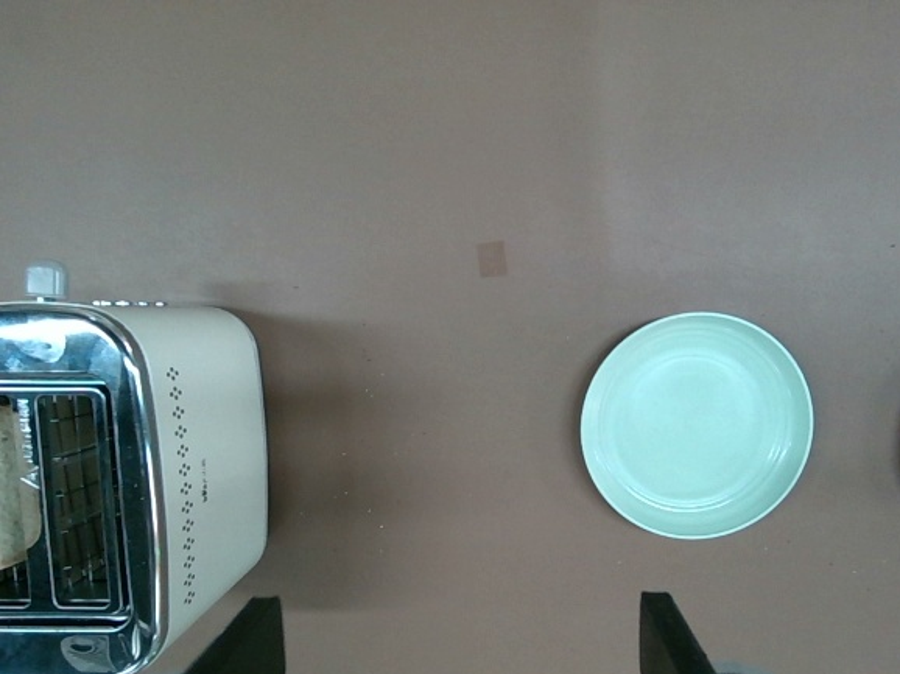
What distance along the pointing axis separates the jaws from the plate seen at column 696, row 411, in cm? roughly 37.1 centimetres
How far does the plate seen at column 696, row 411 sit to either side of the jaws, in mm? right 181 millimetres
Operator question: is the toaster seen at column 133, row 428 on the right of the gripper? no
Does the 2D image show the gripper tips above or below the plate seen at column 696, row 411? below
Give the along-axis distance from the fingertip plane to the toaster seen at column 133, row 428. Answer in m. roughly 0.207 metres
